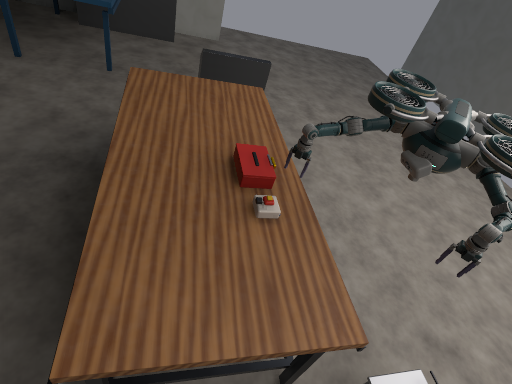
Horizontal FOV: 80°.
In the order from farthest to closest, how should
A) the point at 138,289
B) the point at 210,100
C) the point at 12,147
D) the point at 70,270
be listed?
the point at 12,147 > the point at 210,100 > the point at 70,270 > the point at 138,289

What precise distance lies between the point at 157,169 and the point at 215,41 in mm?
5125

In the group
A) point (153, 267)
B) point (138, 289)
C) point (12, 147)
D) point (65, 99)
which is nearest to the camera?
point (138, 289)

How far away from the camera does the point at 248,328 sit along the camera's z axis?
118.5 centimetres

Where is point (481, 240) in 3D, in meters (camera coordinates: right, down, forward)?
(0.837, 0.180, 1.132)

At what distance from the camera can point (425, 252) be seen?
9.909 feet

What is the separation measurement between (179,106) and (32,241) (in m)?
1.39

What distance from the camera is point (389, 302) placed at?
2.48m

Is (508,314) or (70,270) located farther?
(508,314)

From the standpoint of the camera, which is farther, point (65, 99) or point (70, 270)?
point (65, 99)

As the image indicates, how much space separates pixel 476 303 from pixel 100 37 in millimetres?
5956

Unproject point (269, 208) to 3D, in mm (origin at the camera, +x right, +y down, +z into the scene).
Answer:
(71, 87, 1613)

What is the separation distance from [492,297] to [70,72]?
5235mm

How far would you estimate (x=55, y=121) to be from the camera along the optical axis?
10.117 ft

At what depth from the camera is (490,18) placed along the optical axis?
548.0cm

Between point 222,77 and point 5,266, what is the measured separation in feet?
9.54

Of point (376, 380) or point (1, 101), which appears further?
point (1, 101)

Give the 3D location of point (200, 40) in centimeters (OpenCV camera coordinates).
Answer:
(-105.7, -288.6, 581.2)

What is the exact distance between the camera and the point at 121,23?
5.06 m

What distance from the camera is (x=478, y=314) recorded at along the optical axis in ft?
8.57

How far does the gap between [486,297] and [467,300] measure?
0.24 meters

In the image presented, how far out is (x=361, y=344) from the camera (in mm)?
1259

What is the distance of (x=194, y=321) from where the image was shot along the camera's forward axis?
1154 millimetres
